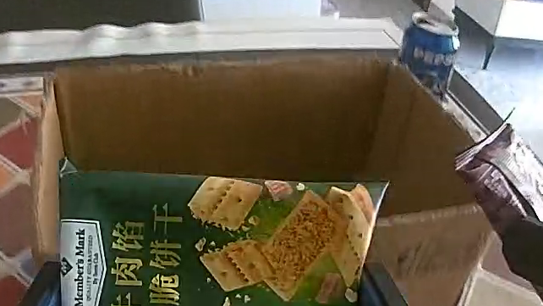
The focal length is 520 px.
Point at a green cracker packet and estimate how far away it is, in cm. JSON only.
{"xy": [187, 275], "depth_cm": 10.9}
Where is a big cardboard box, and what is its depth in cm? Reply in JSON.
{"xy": [300, 118], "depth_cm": 35.6}
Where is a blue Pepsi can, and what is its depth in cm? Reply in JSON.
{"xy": [431, 37], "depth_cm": 49.9}
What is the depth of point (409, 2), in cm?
293.2
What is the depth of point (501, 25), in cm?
212.1
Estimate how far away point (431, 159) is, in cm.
31.0
